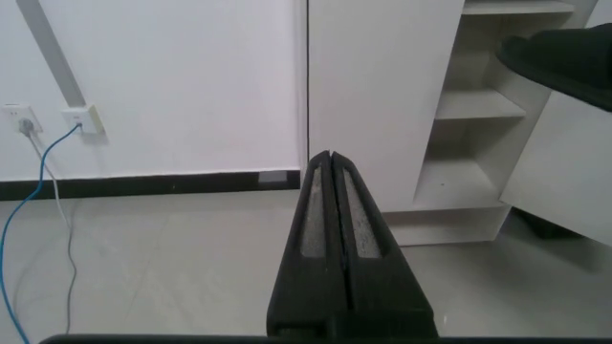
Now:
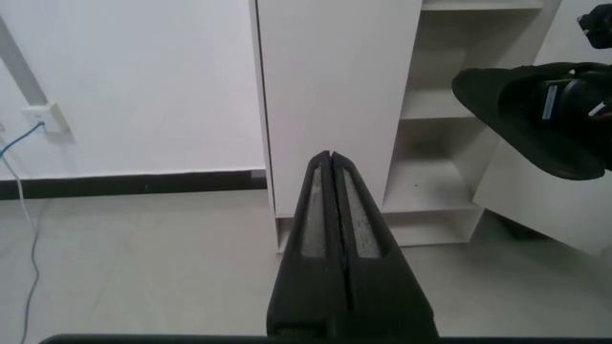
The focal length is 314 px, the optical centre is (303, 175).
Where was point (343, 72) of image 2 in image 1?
[384, 73]
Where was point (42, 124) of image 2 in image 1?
[80, 126]
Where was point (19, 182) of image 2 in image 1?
[55, 182]
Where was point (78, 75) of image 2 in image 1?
[116, 78]
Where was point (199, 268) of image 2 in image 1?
[231, 266]
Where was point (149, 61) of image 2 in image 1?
[185, 64]
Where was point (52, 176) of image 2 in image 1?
[84, 176]
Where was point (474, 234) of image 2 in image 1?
[499, 233]
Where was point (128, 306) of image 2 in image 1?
[165, 302]
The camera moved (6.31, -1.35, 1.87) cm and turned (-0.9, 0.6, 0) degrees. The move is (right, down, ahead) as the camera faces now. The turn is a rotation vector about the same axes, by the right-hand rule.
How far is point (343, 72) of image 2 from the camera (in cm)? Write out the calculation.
Same point in image 1: (384, 73)
Lens distortion: small
With the camera's turn undone = (384, 73) rotated by (0.9, -0.6, 0) degrees = (381, 68)
Parallax in x = 381 - 343 = 38 px
Pixels from centre = 381 - 303 = 78 px
Depth = (focal length * move right - pixels from centre * move ahead) / parallax = (314 * 6.31 - 78 * 1.87) / 38 = (1981.34 - 145.86) / 38 = 1835.48 / 38 = 48.3 cm
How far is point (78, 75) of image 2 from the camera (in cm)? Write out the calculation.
Same point in image 1: (116, 78)
Lens distortion: small
With the camera's turn undone = (116, 78) rotated by (0.9, -0.6, 0) degrees = (111, 72)
Parallax in x = 111 - 78 = 33 px
Pixels from centre = 111 - 303 = -192 px
Depth = (focal length * move right - pixels from centre * move ahead) / parallax = (314 * 6.31 - (-192) * 1.87) / 33 = (1981.34 - (-359.04)) / 33 = 2340.38 / 33 = 70.9 cm
